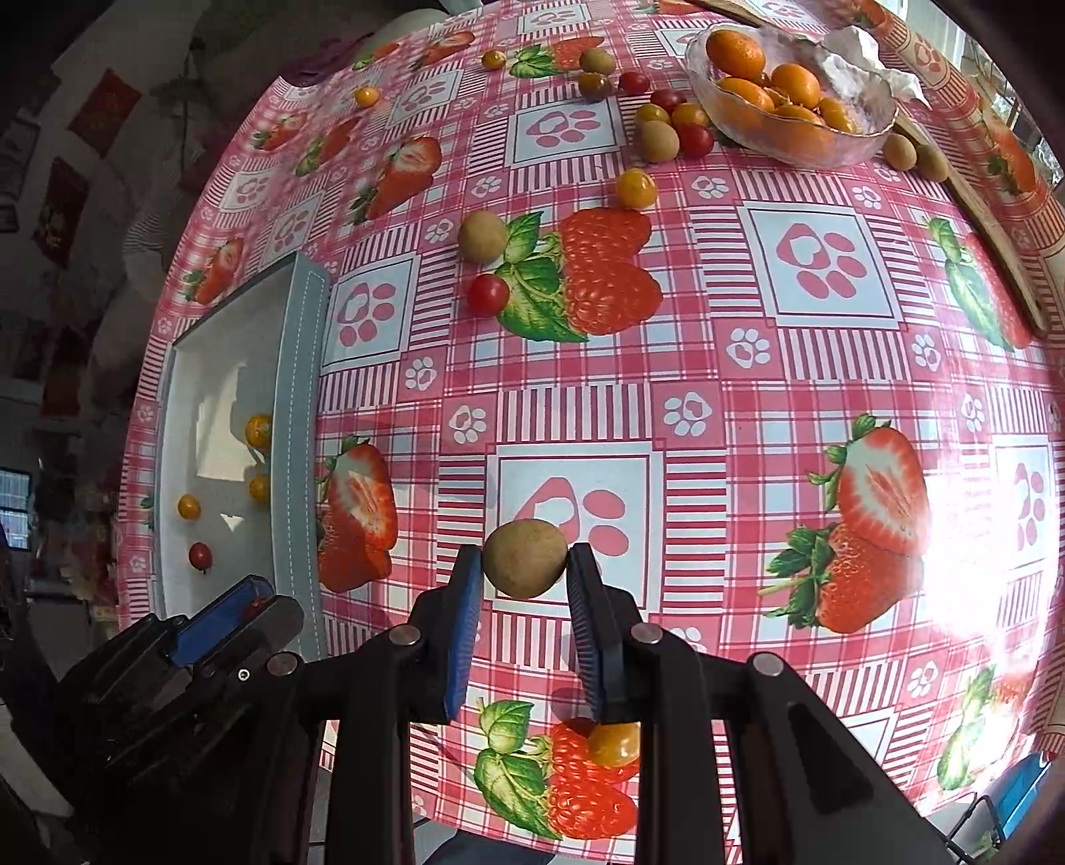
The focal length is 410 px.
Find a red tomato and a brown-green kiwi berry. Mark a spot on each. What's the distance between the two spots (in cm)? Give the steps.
Red tomato: at (487, 294), depth ~ 17.7 cm
Brown-green kiwi berry: at (525, 557), depth ~ 11.1 cm
Offset in the image plane ~ 10.3 cm
Depth offset = 17.7 - 11.1 = 6.6 cm
Straight-line distance = sqrt(offset in the image plane**2 + depth offset**2) = sqrt(10.3**2 + 6.6**2) = 12.2 cm
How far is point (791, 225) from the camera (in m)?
0.145
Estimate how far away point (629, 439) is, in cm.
16.3
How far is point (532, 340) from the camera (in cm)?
18.3
